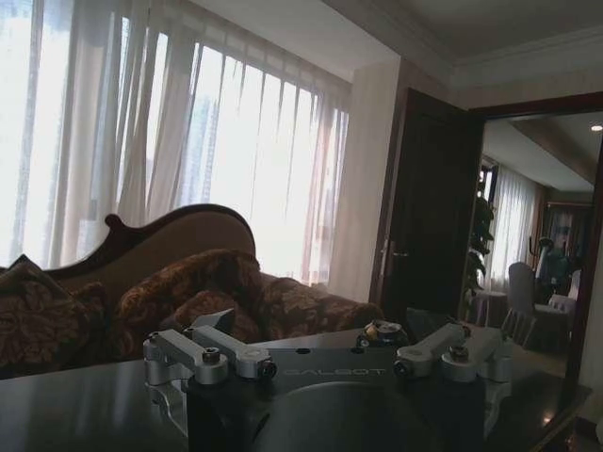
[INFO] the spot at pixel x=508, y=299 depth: 153.7 in
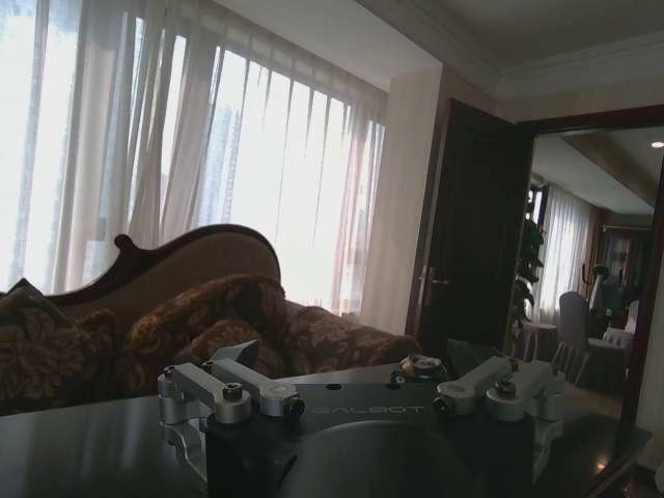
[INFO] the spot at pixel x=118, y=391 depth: 55.0 in
